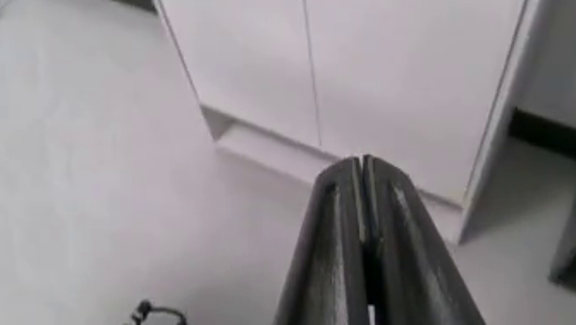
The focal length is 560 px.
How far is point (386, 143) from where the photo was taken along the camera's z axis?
38.17 inches

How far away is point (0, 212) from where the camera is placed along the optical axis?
1313mm

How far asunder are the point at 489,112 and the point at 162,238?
739 millimetres

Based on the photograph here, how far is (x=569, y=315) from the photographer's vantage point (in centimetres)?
102.1

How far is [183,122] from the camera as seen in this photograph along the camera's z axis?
135.5 cm

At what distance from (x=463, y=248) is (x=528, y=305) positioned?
6.49 inches

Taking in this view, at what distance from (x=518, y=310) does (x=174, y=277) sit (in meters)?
0.690

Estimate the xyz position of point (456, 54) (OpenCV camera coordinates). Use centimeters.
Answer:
(21.7, -13.9, 72.5)

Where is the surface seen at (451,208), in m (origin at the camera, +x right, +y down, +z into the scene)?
(0.328, 0.094, 1.109)

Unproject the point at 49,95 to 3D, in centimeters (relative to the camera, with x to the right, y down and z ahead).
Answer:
(-59.6, -16.5, 146.0)

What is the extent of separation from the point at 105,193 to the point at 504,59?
3.034ft

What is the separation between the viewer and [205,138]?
1325mm

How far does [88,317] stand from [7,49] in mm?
810

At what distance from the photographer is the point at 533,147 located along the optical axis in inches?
47.75

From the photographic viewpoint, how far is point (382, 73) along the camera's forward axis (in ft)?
2.722

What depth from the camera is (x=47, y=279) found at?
1211 mm

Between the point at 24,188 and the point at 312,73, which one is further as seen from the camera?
the point at 24,188

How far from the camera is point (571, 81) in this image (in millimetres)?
1097

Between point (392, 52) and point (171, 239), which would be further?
point (171, 239)

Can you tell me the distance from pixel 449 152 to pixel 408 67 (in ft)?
0.586

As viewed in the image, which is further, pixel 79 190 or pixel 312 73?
pixel 79 190
